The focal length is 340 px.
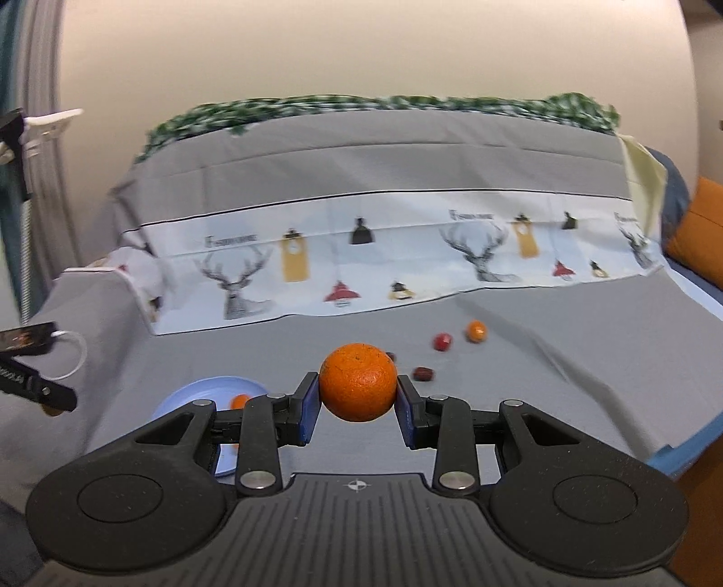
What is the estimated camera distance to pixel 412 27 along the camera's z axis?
0.76m

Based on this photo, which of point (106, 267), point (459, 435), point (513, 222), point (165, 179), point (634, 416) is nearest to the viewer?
point (459, 435)

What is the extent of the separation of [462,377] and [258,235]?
57.2 centimetres

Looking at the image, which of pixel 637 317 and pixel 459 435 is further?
pixel 637 317

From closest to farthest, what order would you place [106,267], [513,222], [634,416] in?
[634,416] < [106,267] < [513,222]

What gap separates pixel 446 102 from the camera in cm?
85.5

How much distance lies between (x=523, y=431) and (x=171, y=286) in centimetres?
83.6

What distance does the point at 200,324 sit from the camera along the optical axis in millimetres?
708

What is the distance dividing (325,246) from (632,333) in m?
0.74

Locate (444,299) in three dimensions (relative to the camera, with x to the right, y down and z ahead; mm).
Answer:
(192, -10, 746)

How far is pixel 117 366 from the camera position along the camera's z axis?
50.6 centimetres

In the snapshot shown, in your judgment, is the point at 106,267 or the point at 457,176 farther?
the point at 457,176

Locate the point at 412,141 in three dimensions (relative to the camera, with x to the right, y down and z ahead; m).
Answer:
(0.136, -0.412, 0.780)

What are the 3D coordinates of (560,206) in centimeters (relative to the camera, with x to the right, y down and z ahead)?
(58.5, -28.4, 82.8)

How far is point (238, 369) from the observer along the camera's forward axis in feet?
1.87

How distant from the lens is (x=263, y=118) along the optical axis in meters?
0.77

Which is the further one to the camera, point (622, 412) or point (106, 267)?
point (106, 267)

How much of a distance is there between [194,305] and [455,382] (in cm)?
60.9

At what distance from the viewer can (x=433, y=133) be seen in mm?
780

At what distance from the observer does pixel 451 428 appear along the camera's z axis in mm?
80

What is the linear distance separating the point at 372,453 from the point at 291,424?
34.0 centimetres

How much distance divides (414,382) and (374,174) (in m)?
0.52

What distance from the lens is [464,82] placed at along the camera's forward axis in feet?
2.76
